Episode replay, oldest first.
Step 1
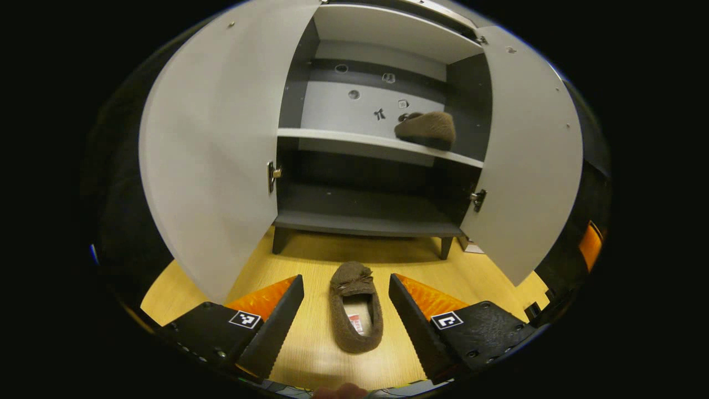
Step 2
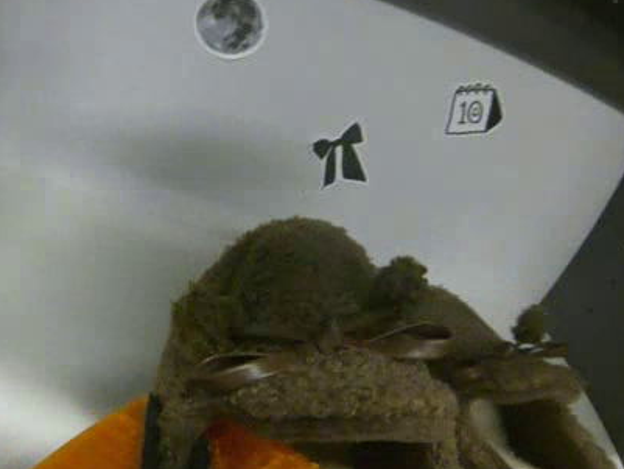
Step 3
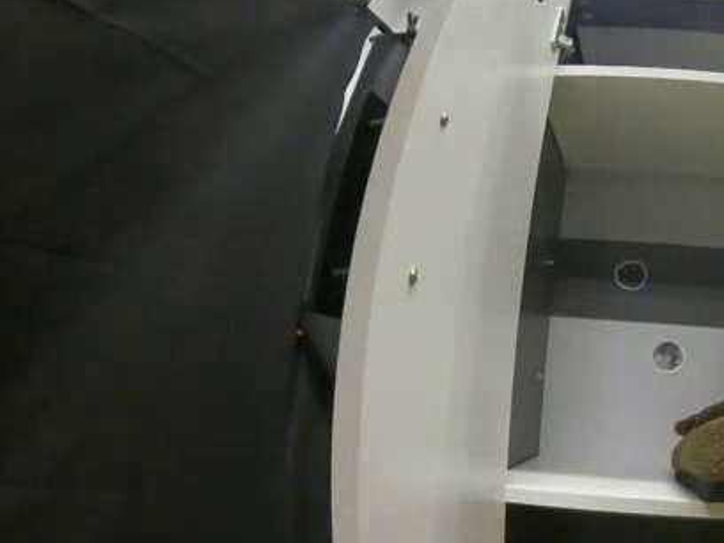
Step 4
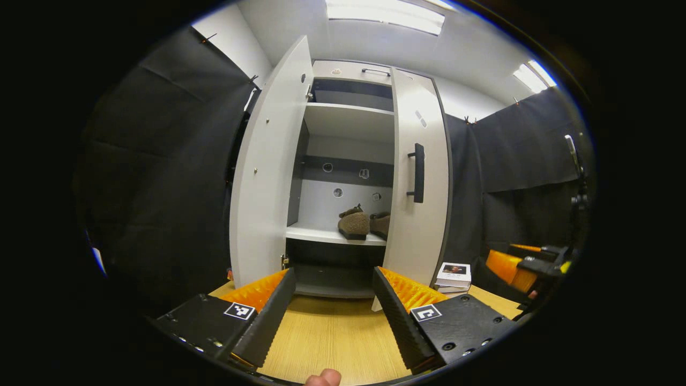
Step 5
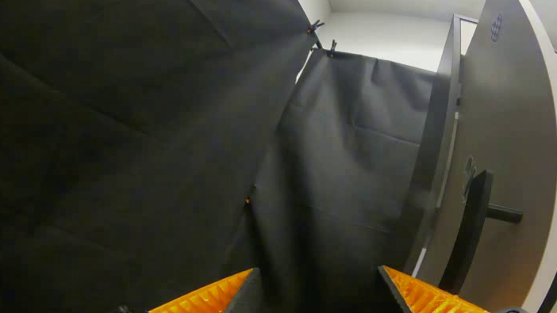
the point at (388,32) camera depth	1652 millimeters
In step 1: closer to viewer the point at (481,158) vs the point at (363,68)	The point at (481,158)
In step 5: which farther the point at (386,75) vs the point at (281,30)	The point at (386,75)
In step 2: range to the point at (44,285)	229 millimeters
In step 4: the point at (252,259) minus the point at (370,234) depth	-303 millimeters
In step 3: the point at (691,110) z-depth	515 millimeters
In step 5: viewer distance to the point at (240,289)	119 millimeters
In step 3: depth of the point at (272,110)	1010 millimeters
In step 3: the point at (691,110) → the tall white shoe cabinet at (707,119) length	24 millimeters
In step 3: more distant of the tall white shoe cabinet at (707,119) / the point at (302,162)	The point at (302,162)
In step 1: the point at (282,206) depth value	374 millimeters
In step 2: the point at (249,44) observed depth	259 millimeters
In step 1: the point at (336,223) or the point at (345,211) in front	The point at (336,223)
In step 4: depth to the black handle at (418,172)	336 millimeters
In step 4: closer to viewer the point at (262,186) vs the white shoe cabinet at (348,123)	The point at (262,186)
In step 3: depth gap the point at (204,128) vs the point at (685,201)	246 millimeters
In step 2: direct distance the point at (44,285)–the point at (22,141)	121 millimeters
